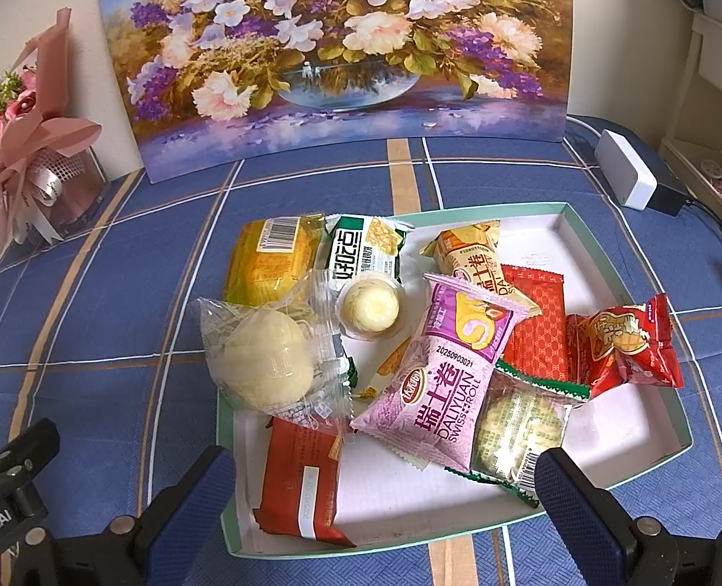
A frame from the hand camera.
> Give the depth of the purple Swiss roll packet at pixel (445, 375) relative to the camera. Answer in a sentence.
The picture puts the purple Swiss roll packet at pixel (445, 375) at a depth of 16.7 centimetres.
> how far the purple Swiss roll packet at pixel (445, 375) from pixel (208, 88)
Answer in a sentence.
The estimated distance from pixel (208, 88) to the purple Swiss roll packet at pixel (445, 375) is 44.8 centimetres.
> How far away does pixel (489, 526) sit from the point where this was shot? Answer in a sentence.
In this image, the depth of pixel (489, 526) is roughly 14.3 centimetres.
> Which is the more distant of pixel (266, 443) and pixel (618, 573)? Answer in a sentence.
Between pixel (266, 443) and pixel (618, 573), the one lying at greater depth is pixel (266, 443).
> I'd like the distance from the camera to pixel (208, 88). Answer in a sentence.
Along the camera's viewing axis, pixel (208, 88) is 38.5 centimetres out.
